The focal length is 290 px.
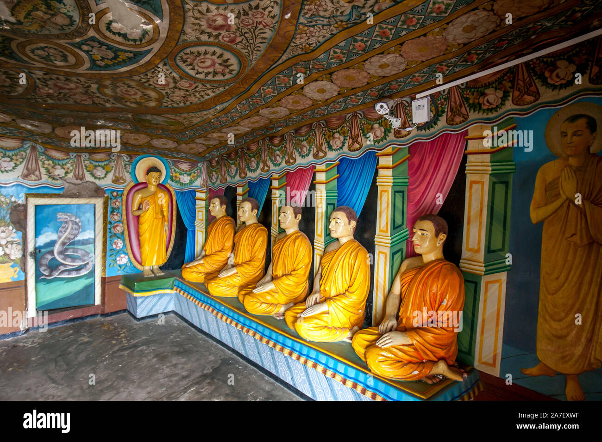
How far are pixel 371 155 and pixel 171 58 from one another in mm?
2095

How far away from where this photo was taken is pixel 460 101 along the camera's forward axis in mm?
2498

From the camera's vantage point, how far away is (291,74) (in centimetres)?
250

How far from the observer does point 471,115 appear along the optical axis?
2457mm

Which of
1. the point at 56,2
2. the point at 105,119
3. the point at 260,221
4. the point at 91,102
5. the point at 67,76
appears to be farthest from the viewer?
the point at 260,221

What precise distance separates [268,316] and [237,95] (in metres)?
2.60

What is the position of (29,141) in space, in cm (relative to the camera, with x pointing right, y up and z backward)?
(-425, 125, -460)

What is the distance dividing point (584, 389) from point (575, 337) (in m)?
0.34

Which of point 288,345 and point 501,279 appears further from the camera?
point 288,345

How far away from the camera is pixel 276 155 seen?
443 centimetres

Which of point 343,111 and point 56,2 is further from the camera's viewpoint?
point 343,111

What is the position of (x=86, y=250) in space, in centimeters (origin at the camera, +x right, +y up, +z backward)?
(-375, -52, -514)

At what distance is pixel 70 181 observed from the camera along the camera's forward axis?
16.3 ft

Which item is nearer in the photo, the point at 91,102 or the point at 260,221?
the point at 91,102

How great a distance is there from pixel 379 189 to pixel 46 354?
4.80 meters

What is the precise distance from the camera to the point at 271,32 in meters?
1.94

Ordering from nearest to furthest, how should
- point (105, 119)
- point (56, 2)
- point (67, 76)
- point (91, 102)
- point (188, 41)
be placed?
point (56, 2) < point (188, 41) < point (67, 76) < point (91, 102) < point (105, 119)

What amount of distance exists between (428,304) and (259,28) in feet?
8.00

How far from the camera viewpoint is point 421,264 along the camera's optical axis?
2758 mm

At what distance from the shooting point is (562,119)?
6.59 feet

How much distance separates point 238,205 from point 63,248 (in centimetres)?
296

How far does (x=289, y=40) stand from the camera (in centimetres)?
201

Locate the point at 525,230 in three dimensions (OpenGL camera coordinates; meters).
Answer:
(1.69, -0.07, -2.21)
